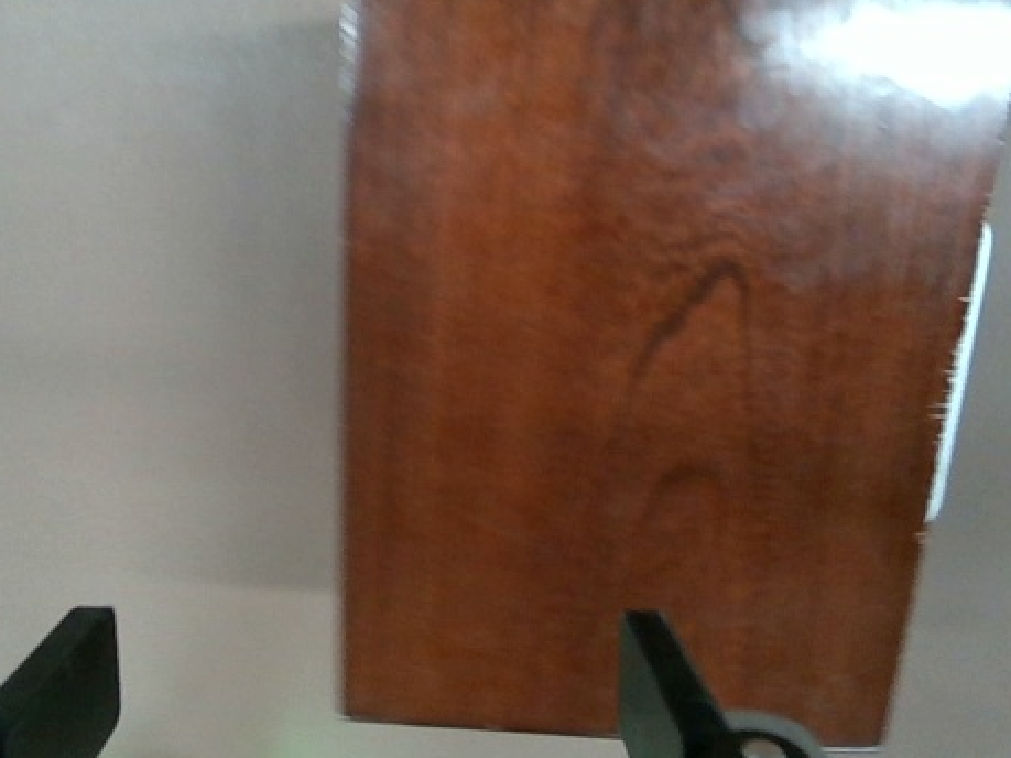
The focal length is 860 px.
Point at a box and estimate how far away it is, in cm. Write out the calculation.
Position in the image: (657, 344)
Edges: (343, 342), (953, 360)
Span in pixels = √((953 − 343)² + (360 − 342)²) = 610 px
True span ≈ 25.3 cm
Depth = focal length × true span ÷ span in pixels = 860 × 25.3 ÷ 610 = 35.7 cm
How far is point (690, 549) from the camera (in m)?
0.375
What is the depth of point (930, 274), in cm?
34.2
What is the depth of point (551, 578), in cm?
38.2
